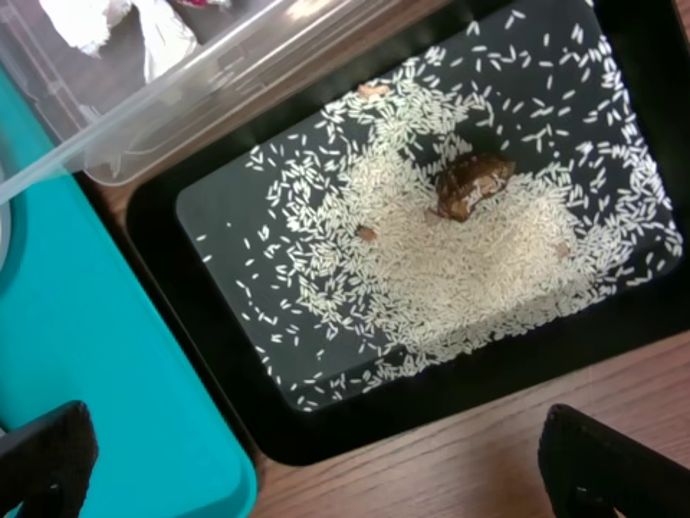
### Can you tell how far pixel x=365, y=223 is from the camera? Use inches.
I'd estimate 10.6 inches.

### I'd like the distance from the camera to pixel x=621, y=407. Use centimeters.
Looks like 29.1 centimeters.

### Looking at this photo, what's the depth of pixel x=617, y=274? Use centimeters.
It's 26.7 centimeters away.

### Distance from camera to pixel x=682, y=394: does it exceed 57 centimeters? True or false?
False

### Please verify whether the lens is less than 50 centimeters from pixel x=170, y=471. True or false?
True

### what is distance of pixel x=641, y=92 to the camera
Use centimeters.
Approximately 23.8 centimeters.

